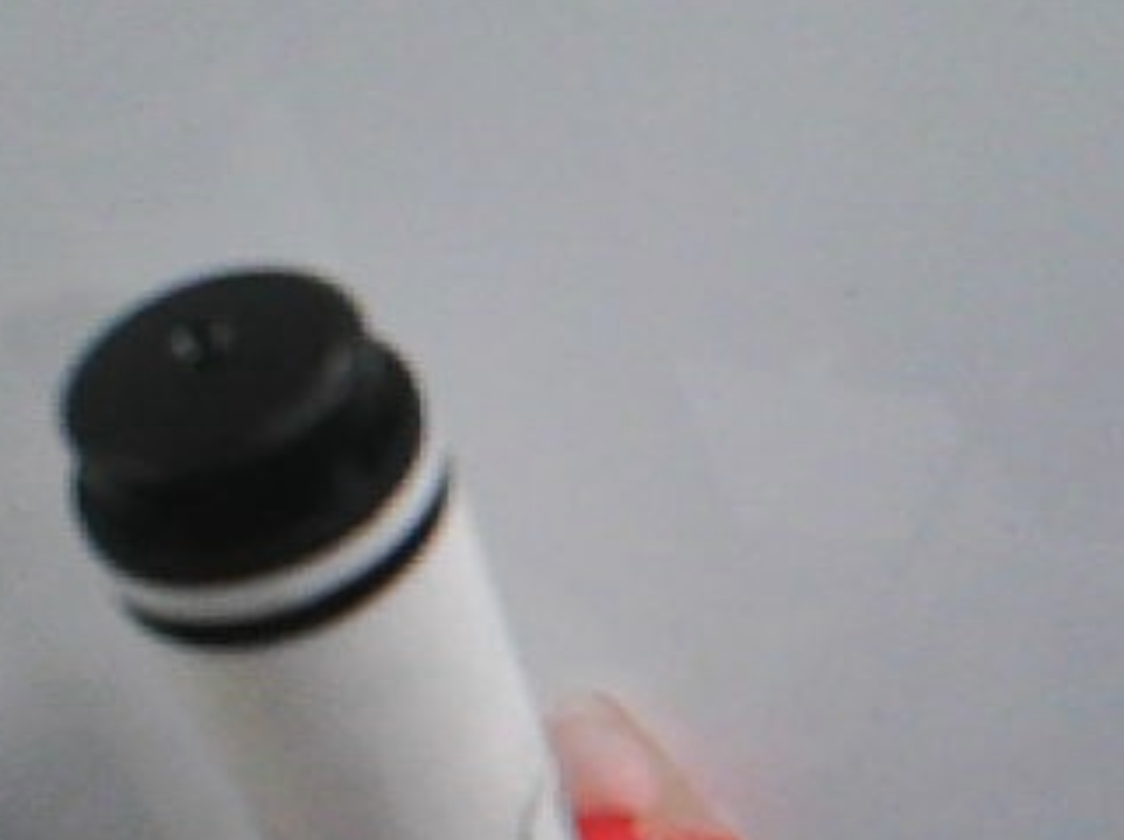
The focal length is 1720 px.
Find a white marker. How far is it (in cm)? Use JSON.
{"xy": [271, 509], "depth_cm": 6.7}
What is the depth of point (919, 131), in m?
0.098
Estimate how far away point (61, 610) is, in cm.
10.0
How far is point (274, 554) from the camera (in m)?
0.068
